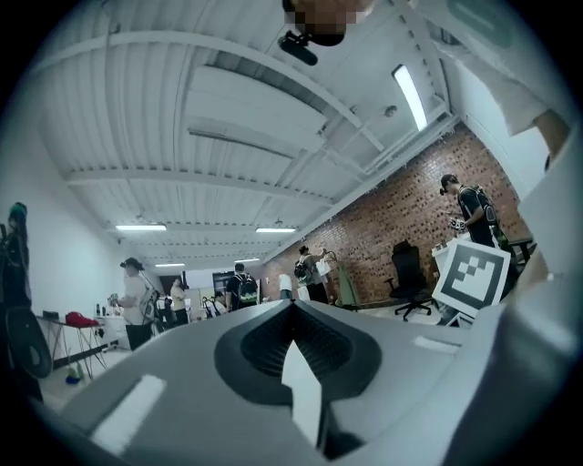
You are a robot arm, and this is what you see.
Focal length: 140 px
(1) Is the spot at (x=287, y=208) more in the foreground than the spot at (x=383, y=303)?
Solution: Nope
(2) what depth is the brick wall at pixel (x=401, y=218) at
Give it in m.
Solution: 2.3
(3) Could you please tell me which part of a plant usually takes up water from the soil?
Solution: The roots
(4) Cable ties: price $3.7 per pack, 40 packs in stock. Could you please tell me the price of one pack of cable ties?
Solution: One pack of cable ties costs $3.7.
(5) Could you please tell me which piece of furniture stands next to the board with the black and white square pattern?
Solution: A black office chair stands next to the patterned board.
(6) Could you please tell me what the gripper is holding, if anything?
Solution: The gripper doesn't appear to be holding anything.
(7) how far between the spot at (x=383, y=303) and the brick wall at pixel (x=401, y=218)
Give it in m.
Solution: 1.8
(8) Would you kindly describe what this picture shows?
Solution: A fisheye view from a gripper shows a large workshop-like room with a white ribbed ceiling, strip lights and several people standing around, some wearing backpacks.
